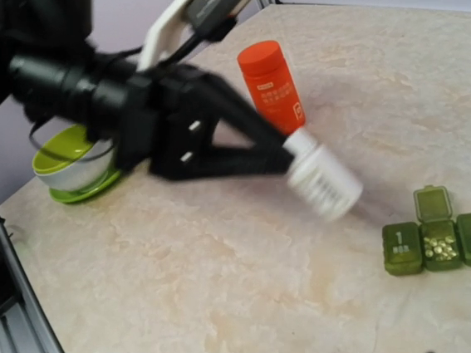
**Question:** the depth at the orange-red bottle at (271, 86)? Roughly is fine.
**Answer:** 470 mm.

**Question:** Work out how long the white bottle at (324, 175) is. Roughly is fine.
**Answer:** 57 mm.

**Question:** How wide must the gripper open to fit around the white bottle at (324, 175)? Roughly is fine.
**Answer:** 33 mm.

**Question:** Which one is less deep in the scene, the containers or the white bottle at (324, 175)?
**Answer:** The white bottle.

